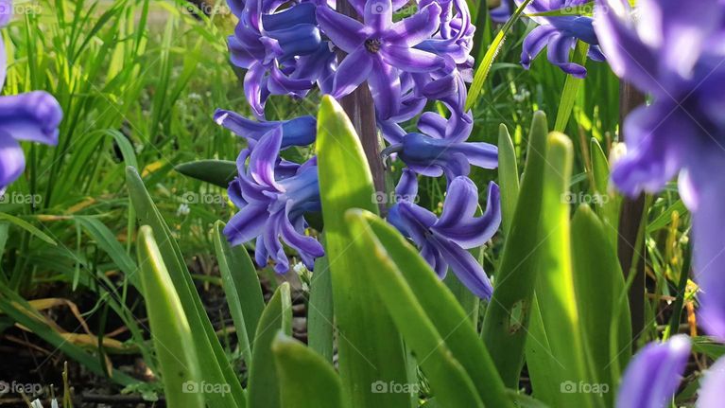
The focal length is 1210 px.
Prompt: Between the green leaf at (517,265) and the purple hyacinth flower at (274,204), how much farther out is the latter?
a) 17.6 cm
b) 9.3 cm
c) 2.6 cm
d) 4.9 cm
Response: d

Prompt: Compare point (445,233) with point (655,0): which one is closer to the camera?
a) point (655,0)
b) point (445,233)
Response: a

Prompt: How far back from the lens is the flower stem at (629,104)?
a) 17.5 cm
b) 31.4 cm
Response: b

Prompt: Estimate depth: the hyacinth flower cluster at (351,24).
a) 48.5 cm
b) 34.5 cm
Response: b

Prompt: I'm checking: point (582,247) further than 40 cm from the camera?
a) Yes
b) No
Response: b

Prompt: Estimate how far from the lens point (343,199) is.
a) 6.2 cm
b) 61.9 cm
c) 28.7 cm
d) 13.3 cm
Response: c

